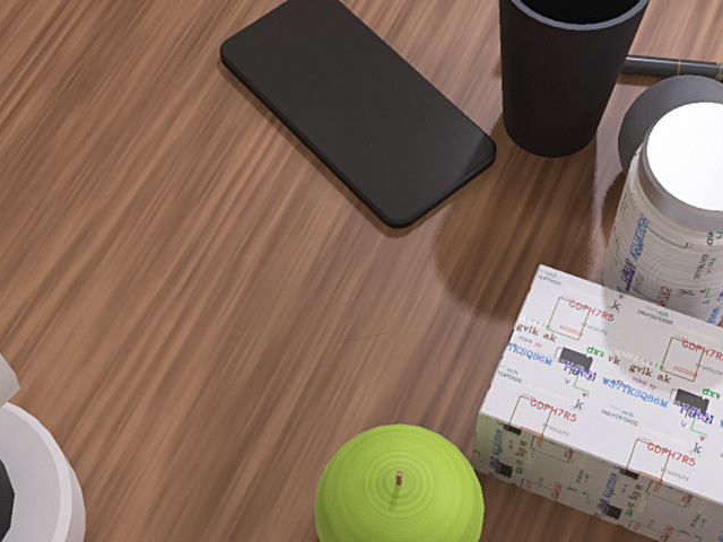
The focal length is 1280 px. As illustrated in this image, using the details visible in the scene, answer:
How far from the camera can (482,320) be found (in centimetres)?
62.1

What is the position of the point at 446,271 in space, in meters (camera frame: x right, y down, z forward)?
(0.042, 0.000, 0.635)

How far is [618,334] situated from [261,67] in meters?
0.259

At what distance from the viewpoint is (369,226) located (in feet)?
2.129

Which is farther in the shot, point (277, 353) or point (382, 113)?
point (382, 113)

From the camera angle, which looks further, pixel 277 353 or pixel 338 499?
pixel 277 353

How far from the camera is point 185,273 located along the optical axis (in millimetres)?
638

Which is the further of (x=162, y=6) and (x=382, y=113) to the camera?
(x=162, y=6)

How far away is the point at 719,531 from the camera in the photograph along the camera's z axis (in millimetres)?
529

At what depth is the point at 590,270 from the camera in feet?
2.079

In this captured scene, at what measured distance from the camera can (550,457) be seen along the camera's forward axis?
1.760 ft

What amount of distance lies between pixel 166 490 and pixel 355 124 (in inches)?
8.45

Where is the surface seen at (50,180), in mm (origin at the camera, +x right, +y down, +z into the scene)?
(-162, -47, 667)

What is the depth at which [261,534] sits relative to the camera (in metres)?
0.571

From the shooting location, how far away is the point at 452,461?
52.5 cm

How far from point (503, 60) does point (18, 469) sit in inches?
11.67

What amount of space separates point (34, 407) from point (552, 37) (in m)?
0.294
